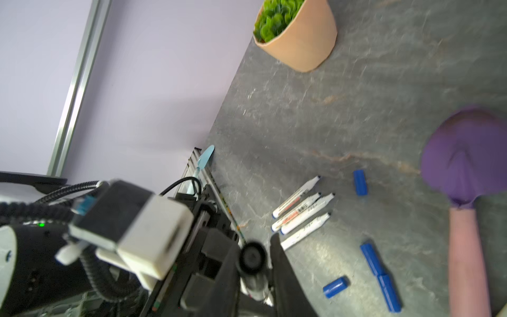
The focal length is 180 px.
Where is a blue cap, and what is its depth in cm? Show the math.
Position in the image: (337, 285)
Edge pixels: (324, 293), (346, 280)
Size in the image = √((346 − 324)² + (293 − 280)²) = 26 px
Physical size ≈ 3.7 cm
Depth = focal length × physical size / size in the image = 180 × 3.7 / 26 = 25.6 cm
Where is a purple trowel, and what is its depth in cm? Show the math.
Position in the image: (463, 160)
Edge pixels: (463, 108), (463, 207)
Size in the image = 207 − 108 = 99 px
Physical size ≈ 10.7 cm
Depth = focal length × physical size / size in the image = 180 × 10.7 / 99 = 19.5 cm
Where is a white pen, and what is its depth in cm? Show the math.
Position in the image: (294, 198)
Edge pixels: (273, 217), (320, 175)
Size in the image = √((320 − 273)² + (217 − 175)²) = 63 px
Physical size ≈ 12.2 cm
Depth = focal length × physical size / size in the image = 180 × 12.2 / 63 = 34.9 cm
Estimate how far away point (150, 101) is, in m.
0.602
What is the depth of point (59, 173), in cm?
55.0
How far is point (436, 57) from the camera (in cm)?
23.6
